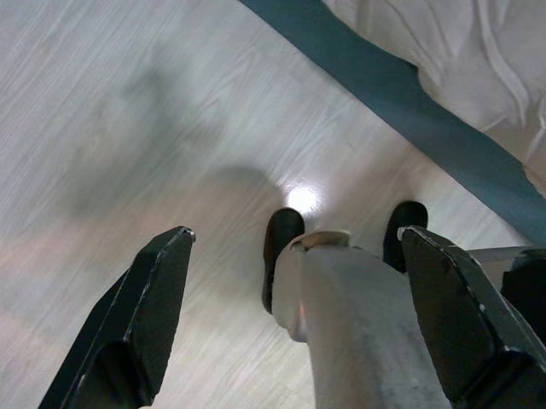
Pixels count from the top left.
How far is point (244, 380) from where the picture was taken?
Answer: 24.4 inches.
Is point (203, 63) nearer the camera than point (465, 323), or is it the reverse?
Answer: Point (465, 323).
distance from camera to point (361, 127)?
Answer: 23.7 inches.
